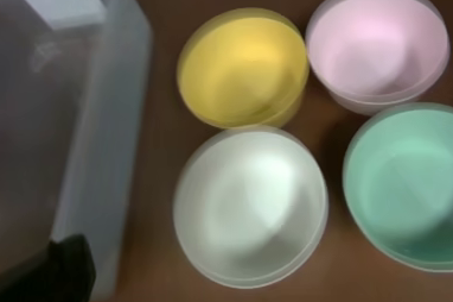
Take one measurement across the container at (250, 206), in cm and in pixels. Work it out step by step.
Actual size ~ 12.0 cm
Edges: (251, 130), (251, 287)
Apparent size = 287 - 130 = 157 px
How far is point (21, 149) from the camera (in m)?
0.414
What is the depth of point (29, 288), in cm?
7.2
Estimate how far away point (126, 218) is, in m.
0.356
